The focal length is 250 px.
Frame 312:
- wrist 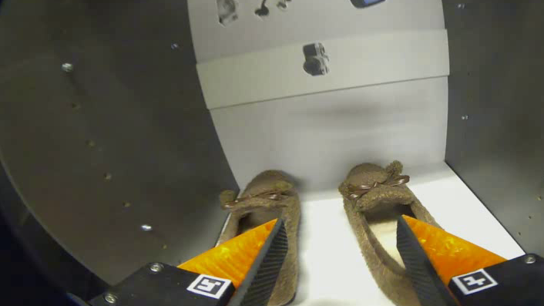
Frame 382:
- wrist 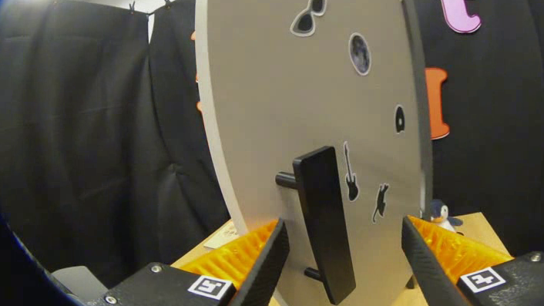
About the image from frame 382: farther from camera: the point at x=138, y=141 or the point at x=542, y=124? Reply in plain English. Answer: Comparing the point at x=542, y=124 and the point at x=138, y=141, the more distant object is the point at x=138, y=141.
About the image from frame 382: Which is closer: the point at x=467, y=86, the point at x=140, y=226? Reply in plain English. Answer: Between the point at x=140, y=226 and the point at x=467, y=86, the nearer to the camera turns out to be the point at x=467, y=86.
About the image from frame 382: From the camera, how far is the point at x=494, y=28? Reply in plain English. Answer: By my estimate, the point at x=494, y=28 is 0.567 meters from the camera.
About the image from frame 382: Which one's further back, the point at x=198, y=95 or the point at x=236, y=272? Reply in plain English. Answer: Comparing the point at x=236, y=272 and the point at x=198, y=95, the more distant object is the point at x=198, y=95.
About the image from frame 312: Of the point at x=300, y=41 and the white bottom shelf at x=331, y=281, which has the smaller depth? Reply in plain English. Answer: The point at x=300, y=41 and the white bottom shelf at x=331, y=281 differ in depth, and the closer of them is the white bottom shelf at x=331, y=281.
